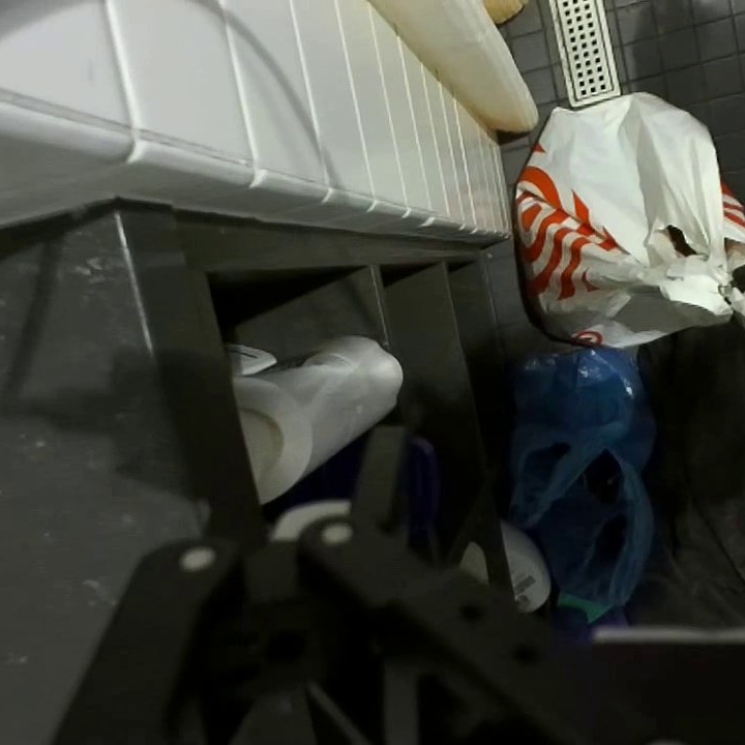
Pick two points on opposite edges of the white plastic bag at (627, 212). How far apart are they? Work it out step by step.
Physical size: about 33.0 cm
Endpoints: (606, 101), (652, 338)
Size in pixels = sqrt((652 - 606)^2 + (338 - 101)^2) = 241 px
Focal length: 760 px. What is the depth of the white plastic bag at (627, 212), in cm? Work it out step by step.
Depth = focal length * physical size / size in pixels = 760 * 33.0 / 241 = 104.1 cm
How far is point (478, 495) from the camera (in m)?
0.808
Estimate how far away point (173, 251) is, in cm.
27.9
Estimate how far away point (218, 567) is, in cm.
10.4
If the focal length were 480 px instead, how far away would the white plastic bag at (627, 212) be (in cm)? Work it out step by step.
Depth = focal length * physical size / size in pixels = 480 * 33.0 / 241 = 65.7 cm
